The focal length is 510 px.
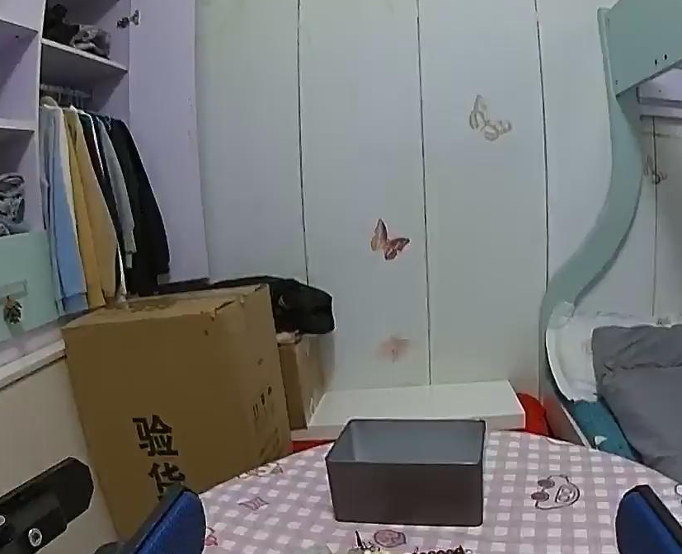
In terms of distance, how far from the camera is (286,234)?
169.3cm

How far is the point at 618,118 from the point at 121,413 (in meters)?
1.67

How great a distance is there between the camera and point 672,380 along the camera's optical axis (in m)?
1.09

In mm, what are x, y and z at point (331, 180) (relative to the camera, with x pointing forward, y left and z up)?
(1648, 36, 313)

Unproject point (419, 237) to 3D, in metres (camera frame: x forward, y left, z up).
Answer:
(1.630, -0.249, 0.130)

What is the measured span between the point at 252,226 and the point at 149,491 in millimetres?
923

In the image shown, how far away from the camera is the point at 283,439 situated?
1260 millimetres

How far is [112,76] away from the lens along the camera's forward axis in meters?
1.61

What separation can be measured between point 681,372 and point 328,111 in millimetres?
1324

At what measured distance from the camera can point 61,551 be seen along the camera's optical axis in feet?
3.08

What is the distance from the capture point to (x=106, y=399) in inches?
42.21

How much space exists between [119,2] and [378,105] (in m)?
1.07

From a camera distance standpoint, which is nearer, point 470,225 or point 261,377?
point 261,377

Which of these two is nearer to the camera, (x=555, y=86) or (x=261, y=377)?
(x=261, y=377)

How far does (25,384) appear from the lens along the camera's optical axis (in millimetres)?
953

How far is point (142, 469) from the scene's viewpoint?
1.09m

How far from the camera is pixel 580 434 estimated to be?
115.7 cm

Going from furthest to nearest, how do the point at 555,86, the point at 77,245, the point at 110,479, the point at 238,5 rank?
the point at 238,5
the point at 555,86
the point at 77,245
the point at 110,479

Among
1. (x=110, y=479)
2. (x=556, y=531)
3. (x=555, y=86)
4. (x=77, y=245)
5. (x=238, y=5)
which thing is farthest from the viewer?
(x=238, y=5)

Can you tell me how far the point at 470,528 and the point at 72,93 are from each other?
1788 mm

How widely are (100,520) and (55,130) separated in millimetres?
1025

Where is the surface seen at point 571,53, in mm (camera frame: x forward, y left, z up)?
(1467, -730, 775)

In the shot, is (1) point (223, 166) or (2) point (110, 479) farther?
(1) point (223, 166)
